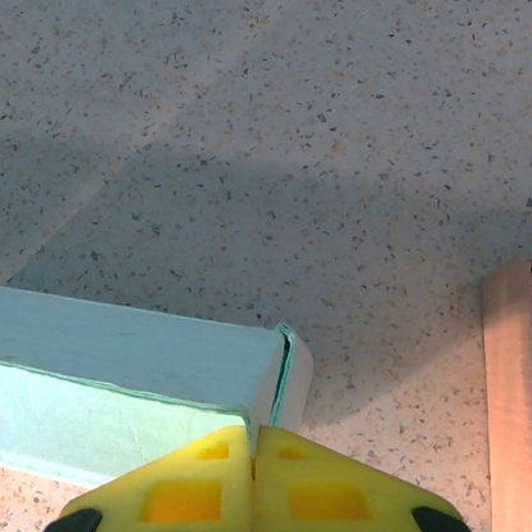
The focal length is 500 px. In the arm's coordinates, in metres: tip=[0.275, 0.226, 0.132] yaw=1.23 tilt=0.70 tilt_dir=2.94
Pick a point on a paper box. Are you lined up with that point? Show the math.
Paper box: pixel (91, 350)
Going straight down, the gripper lands at: (287, 419)
Gap right in the picture: about -0.037 m
Gap up in the picture: about 0.021 m
Picture right, in the arm's axes = (cos(yaw), sin(yaw)) = (cos(1.23), sin(1.23)) = (0.334, 0.942)
Picture up, in the arm's axes = (-sin(yaw), cos(yaw)) = (-0.942, 0.334)
Move = gap right * picture right + gap up * picture up = -0.037 * (0.334, 0.942) + 0.021 * (-0.942, 0.334) = (-0.032, -0.028) m
New position = tip + move = (0.275, 0.226) + (-0.032, -0.028) = (0.243, 0.198) m
Length of the move = sqrt((-0.032)^2 + (-0.028)^2) = 0.043 m
Lined up (within 0.02 m)? 0.043 >= 0.02, so no
